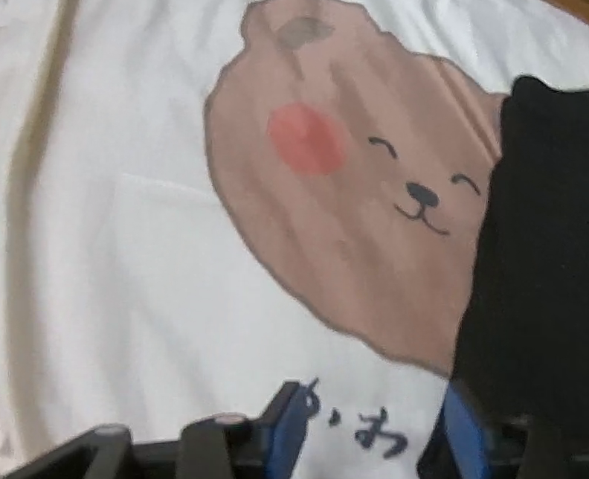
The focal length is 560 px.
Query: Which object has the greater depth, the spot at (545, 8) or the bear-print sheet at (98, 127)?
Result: The farther one is the spot at (545, 8).
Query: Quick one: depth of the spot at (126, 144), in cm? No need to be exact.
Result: It's 23 centimetres away.
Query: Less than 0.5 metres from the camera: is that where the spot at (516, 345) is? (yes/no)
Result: yes
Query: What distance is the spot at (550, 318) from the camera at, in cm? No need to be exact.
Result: Depth: 21 centimetres.
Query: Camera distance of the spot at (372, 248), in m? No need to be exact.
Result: Looks like 0.23 metres.
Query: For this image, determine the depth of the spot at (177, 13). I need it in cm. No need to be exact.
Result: Its depth is about 27 centimetres.
